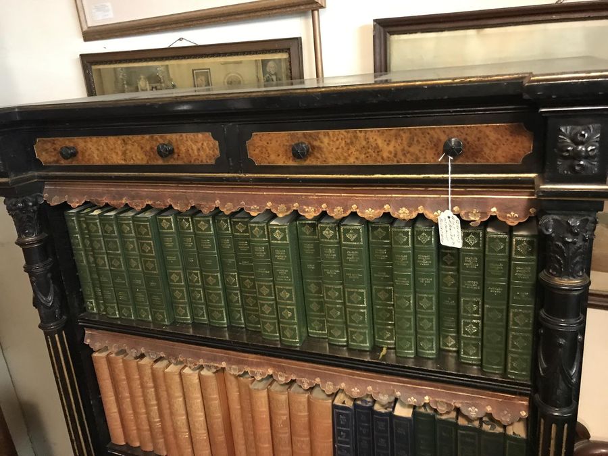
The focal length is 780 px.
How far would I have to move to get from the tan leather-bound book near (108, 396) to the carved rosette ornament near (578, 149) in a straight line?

About 32.1 inches

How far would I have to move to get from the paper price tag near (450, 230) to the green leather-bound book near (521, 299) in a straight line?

About 4.7 inches

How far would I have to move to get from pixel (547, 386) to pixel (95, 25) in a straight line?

About 36.4 inches

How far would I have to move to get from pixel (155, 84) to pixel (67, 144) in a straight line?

About 10.2 inches

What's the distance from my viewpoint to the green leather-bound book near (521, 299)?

About 36.2 inches

